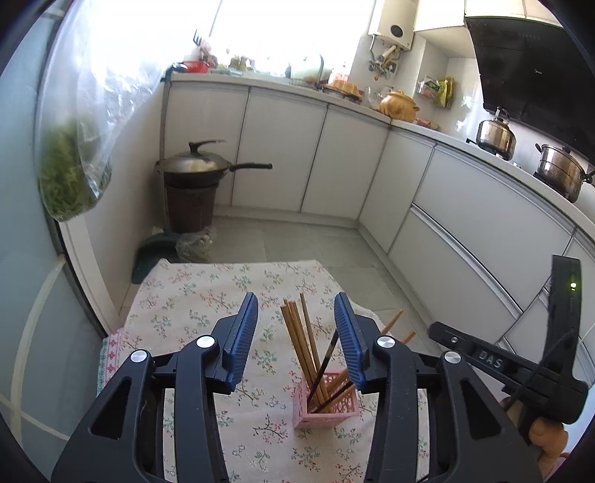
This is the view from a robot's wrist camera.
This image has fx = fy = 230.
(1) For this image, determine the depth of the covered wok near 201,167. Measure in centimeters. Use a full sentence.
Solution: The distance between the lens and the covered wok near 201,167 is 80.0 centimeters.
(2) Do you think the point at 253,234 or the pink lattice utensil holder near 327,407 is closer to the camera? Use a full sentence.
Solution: Measured from the camera, the closer of the point at 253,234 and the pink lattice utensil holder near 327,407 is the pink lattice utensil holder near 327,407.
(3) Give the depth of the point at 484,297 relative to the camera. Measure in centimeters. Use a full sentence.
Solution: Seen from the camera, the point at 484,297 lies at a depth of 59.7 centimeters.
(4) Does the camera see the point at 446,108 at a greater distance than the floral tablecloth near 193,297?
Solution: yes
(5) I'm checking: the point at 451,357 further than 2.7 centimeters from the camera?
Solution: yes
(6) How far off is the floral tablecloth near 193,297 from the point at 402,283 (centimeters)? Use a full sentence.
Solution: As the crow flies, the point at 402,283 to the floral tablecloth near 193,297 is 99.0 centimeters.
